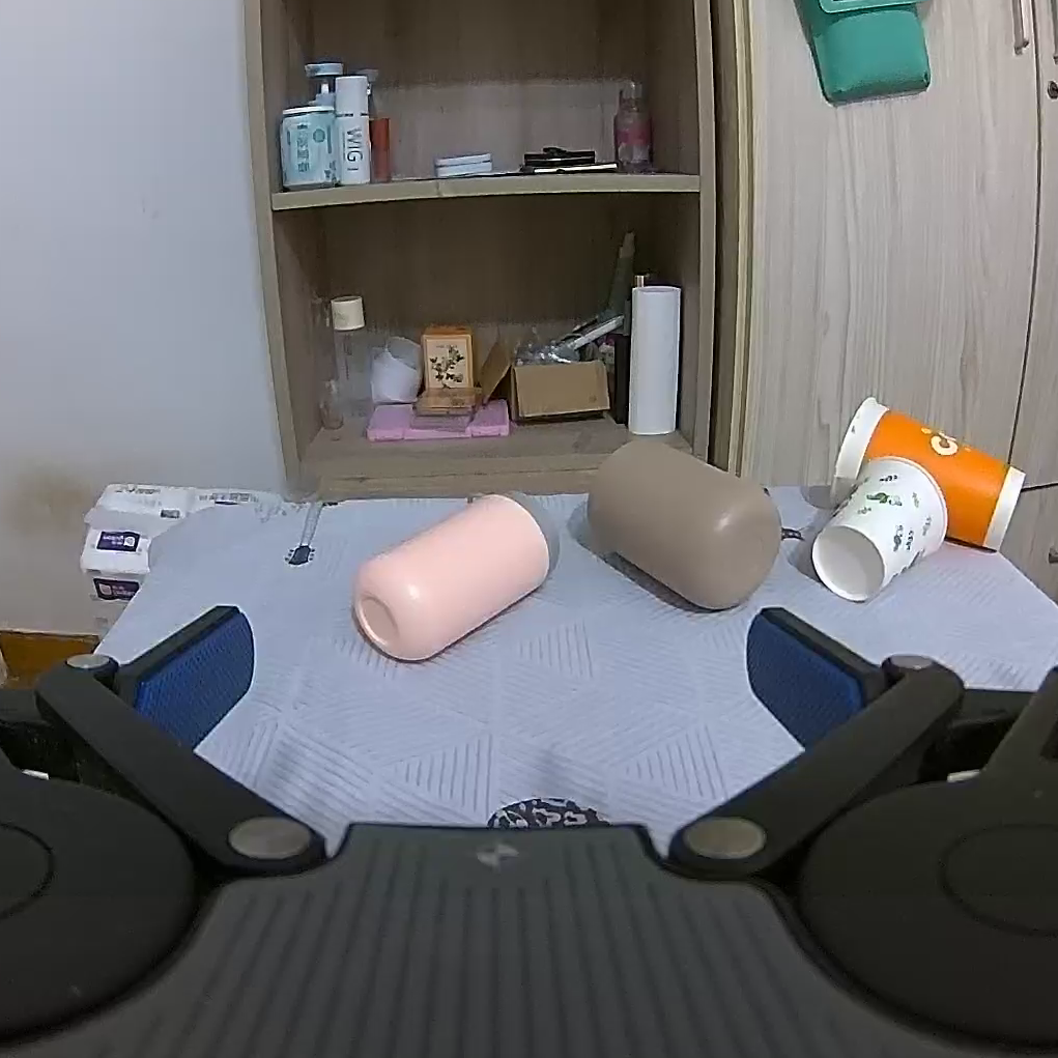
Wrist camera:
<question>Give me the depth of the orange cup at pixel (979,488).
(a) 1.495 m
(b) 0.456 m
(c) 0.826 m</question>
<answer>b</answer>
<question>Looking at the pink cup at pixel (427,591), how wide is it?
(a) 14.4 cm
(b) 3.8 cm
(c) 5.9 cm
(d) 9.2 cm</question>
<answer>c</answer>
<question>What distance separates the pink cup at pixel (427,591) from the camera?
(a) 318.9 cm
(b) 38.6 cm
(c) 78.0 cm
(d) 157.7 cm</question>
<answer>b</answer>
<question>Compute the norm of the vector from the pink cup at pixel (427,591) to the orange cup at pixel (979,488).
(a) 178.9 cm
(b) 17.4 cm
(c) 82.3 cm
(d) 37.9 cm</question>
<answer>d</answer>
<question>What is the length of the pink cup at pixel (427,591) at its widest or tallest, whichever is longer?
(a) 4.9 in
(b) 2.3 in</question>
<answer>a</answer>
